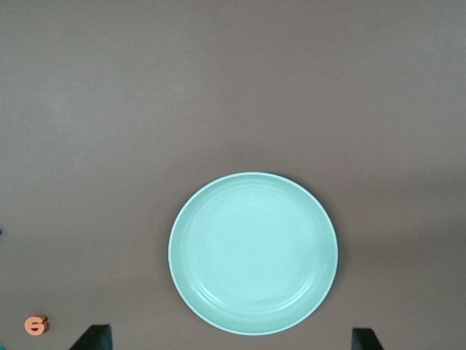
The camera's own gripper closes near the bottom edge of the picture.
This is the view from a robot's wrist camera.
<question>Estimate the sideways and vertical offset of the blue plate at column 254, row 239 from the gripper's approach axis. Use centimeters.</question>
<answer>0.4 centimeters right, 4.2 centimeters down</answer>
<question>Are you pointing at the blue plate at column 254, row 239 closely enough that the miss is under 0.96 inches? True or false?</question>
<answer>false</answer>
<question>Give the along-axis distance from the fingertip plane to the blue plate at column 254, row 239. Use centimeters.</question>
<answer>33.1 centimeters</answer>
